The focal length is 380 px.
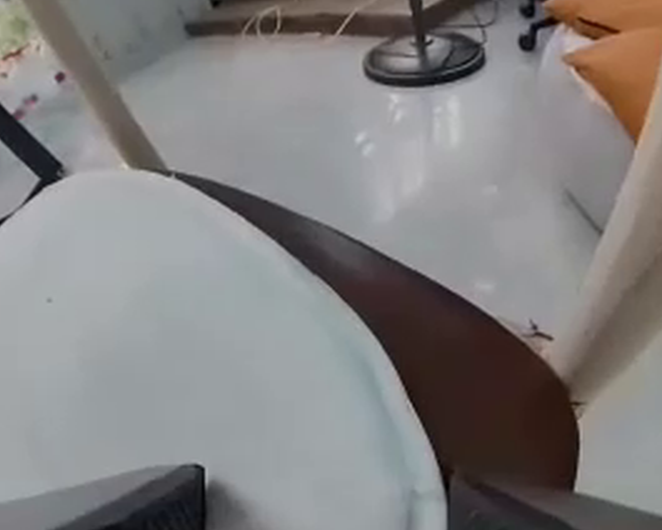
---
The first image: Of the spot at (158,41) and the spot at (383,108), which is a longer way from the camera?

the spot at (158,41)

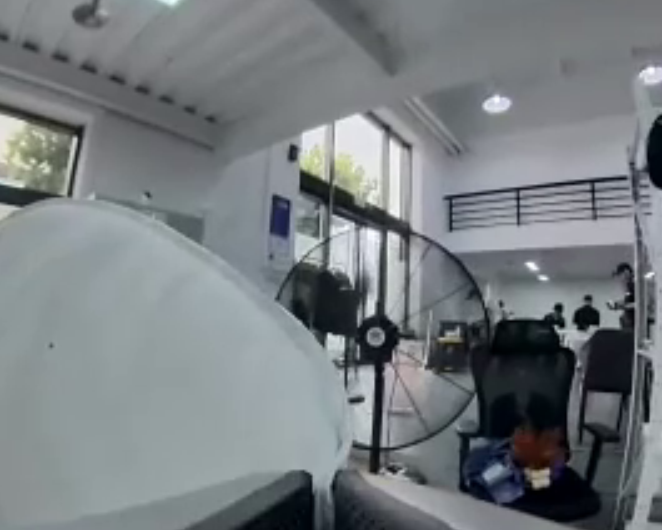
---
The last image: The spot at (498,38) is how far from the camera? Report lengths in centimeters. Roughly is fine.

approximately 206cm

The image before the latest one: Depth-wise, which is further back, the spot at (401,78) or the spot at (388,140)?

the spot at (401,78)

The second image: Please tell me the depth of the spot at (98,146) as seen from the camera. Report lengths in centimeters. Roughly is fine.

approximately 279cm

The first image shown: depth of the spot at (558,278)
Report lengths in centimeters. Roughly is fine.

approximately 60cm

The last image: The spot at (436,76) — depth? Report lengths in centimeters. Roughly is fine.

approximately 233cm

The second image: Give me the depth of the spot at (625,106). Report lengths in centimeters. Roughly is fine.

approximately 554cm

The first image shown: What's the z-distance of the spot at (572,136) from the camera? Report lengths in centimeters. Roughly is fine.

approximately 62cm

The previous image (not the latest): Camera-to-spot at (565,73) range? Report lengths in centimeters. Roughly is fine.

approximately 59cm

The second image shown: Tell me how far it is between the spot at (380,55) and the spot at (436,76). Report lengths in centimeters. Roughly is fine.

approximately 39cm

